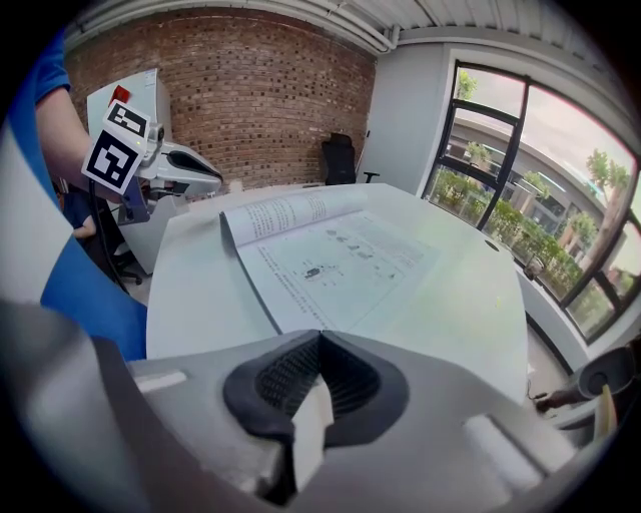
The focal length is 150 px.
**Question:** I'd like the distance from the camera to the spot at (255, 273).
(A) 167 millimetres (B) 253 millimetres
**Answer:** A

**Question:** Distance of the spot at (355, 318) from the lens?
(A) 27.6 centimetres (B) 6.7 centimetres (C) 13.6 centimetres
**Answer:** C

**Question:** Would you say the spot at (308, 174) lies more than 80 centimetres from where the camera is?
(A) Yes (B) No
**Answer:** A

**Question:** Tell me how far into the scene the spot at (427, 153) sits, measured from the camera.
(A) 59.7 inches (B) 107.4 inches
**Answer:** A

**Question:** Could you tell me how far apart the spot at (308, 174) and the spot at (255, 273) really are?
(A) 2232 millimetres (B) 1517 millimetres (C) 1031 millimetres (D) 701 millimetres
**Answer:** A

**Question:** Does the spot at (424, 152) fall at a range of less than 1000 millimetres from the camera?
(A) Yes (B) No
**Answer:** B

